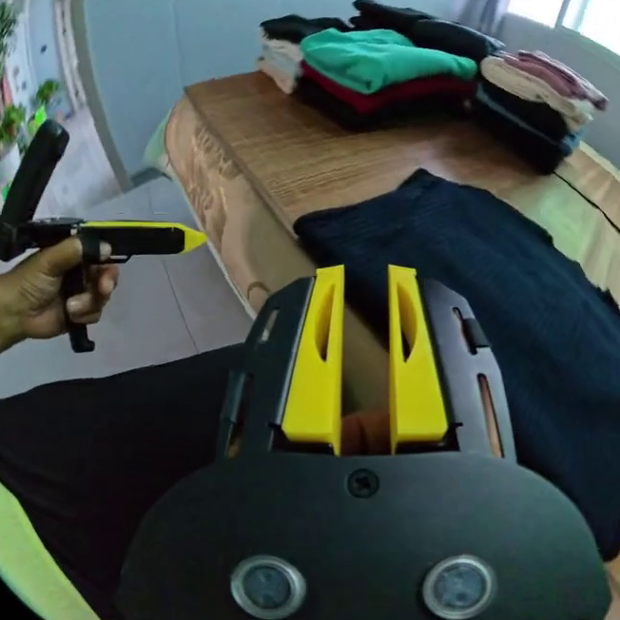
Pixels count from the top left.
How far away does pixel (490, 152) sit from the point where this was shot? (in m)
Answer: 0.428 m
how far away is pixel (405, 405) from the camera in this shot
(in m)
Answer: 0.064 m
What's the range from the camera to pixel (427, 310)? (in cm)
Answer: 8.7 cm
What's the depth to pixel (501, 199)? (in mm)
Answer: 350 mm
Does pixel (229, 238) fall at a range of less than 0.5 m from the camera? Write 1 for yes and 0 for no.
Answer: 1
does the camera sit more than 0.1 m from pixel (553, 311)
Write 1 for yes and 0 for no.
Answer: 1
